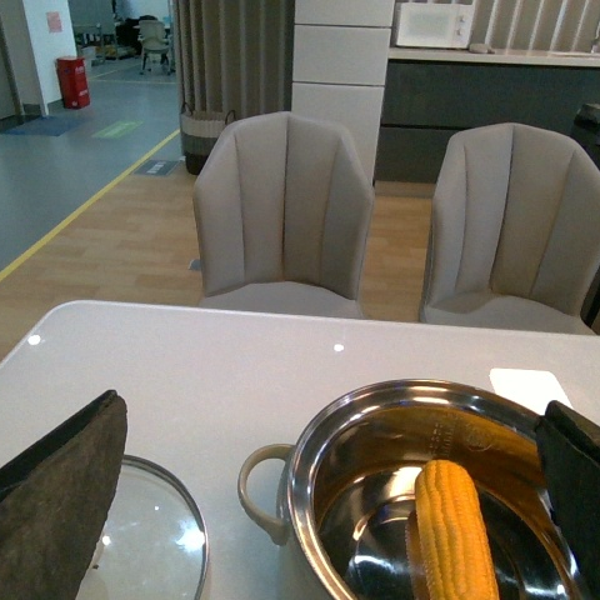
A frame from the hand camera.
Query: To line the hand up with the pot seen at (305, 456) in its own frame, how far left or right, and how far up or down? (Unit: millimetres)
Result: Right 8 mm, then down 217 mm
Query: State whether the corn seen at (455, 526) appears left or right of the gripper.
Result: Right
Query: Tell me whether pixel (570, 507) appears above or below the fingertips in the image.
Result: Below
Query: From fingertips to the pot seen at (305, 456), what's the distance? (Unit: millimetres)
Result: Approximately 289 mm
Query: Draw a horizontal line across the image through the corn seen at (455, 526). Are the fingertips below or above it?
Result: Above
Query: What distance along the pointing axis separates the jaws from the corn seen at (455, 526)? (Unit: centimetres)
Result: Approximately 13.4 cm
